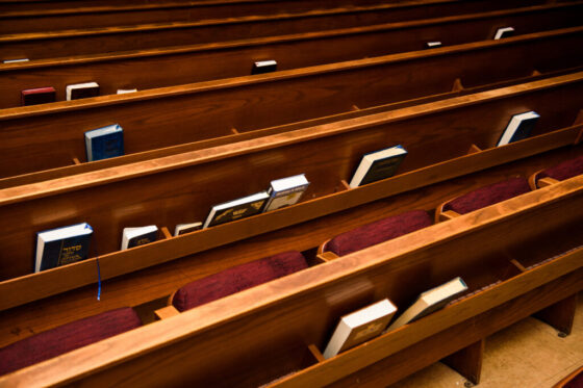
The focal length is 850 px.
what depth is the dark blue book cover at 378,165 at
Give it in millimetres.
2969 millimetres
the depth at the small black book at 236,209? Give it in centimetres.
270.3 centimetres
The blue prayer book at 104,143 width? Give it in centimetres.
14.0 centimetres
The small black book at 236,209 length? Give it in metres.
0.220 metres
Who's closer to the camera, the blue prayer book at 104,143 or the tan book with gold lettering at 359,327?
the tan book with gold lettering
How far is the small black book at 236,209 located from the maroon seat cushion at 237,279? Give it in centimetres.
40.8 centimetres
